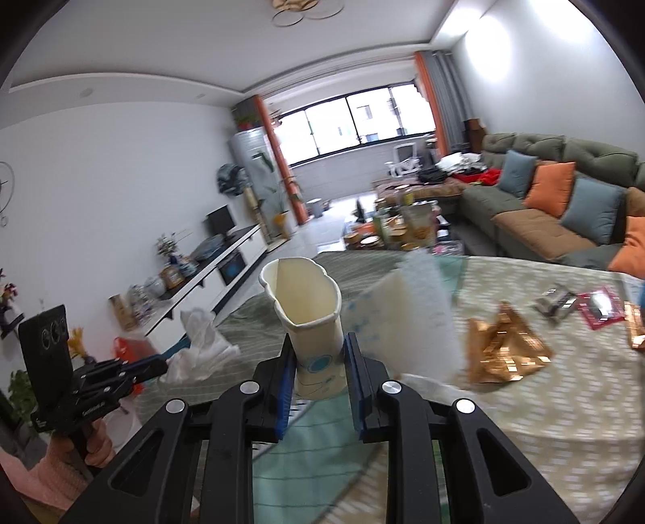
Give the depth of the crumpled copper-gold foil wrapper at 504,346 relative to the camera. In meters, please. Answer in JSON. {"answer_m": 0.184}
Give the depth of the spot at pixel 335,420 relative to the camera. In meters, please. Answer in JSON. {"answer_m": 0.198}
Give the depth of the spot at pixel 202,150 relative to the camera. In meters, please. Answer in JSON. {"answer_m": 2.605}
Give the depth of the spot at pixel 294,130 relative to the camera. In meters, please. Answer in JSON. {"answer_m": 4.445}
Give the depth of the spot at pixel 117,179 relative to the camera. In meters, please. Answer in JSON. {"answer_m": 1.473}
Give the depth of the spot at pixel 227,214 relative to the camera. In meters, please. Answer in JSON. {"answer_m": 2.818}
